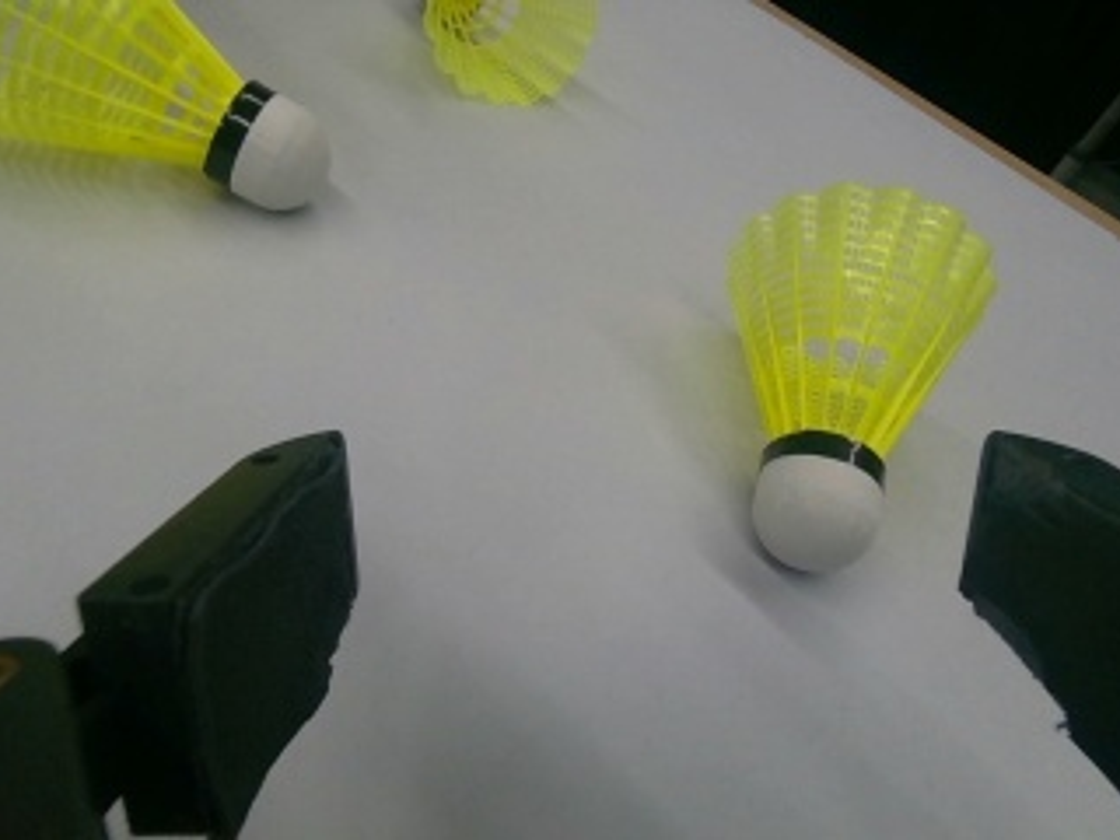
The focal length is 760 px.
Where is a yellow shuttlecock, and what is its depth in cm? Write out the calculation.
Location: (859, 271)
Edges: (752, 496), (902, 191)
Apparent span = √((902 - 752)² + (496 - 191)²) = 340 px
Actual span ≈ 7.4 cm
Distance = focal length · actual span / apparent span = 760 · 7.4 / 340 = 16.5 cm
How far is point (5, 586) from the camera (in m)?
0.117
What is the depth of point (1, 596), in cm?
11.6
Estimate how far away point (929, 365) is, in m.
0.167
